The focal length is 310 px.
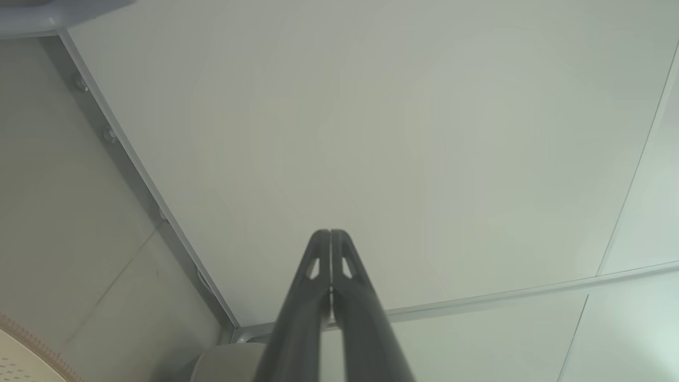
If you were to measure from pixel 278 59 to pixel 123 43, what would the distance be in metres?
0.280

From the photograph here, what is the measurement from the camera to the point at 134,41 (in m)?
0.523

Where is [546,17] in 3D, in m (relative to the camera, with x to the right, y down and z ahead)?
(0.345, -0.290, 0.501)

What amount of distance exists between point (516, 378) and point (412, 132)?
1.029 m

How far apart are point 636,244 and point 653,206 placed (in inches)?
4.75

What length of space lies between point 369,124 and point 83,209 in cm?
58.0

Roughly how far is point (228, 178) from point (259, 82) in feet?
0.770

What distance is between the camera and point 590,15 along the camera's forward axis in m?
0.496

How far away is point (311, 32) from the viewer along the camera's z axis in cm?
51.6

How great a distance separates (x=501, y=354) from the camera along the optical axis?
995 millimetres

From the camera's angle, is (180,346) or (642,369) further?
(642,369)

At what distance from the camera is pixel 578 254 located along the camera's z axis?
0.785 m

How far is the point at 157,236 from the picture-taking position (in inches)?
29.79

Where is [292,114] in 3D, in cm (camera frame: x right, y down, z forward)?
(-9.4, -15.0, 59.8)

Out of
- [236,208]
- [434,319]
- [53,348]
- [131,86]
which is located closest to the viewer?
[53,348]

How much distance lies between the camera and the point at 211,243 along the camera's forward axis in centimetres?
80.0

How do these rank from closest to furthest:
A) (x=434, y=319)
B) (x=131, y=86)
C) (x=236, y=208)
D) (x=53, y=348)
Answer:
1. (x=53, y=348)
2. (x=131, y=86)
3. (x=236, y=208)
4. (x=434, y=319)

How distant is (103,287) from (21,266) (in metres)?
0.160

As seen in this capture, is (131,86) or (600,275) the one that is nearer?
(131,86)

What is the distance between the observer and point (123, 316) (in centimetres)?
61.1

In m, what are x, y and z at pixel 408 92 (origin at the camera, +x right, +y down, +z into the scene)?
(0.128, -0.184, 0.571)

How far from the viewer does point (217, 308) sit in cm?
97.8
